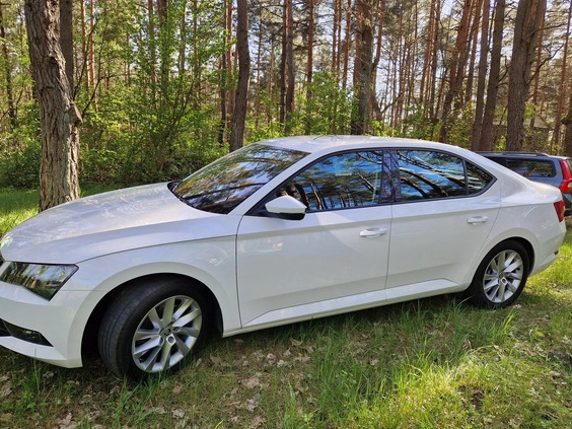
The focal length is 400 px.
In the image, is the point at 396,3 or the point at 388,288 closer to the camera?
the point at 388,288

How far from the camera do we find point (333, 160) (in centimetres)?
327

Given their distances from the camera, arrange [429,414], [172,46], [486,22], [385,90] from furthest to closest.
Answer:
1. [385,90]
2. [486,22]
3. [172,46]
4. [429,414]

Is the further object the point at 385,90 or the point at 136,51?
the point at 385,90

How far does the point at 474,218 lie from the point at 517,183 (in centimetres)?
78

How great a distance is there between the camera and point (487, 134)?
14.7 meters

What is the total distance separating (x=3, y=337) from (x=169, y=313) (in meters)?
1.05

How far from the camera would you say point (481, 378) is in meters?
2.82

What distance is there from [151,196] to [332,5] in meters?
17.7

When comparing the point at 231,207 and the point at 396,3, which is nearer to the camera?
the point at 231,207

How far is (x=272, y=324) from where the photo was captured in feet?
9.69

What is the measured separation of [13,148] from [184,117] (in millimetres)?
5119

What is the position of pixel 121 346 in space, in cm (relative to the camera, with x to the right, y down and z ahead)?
(-103, 82, 250)

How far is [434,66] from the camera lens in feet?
72.3

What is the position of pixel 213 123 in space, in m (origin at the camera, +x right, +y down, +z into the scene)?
(-2.26, -2.84, 12.48)

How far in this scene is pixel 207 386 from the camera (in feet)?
9.03

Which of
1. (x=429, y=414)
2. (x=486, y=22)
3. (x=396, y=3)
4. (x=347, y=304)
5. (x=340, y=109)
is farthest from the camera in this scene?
(x=396, y=3)

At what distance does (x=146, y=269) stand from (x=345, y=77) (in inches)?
815

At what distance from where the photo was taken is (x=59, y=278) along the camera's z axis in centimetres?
237

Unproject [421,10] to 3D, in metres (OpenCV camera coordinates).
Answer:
(7.76, -11.68, 23.04)

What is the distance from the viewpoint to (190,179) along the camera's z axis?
380 centimetres

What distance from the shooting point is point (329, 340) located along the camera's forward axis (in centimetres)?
326

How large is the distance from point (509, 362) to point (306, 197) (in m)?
1.97
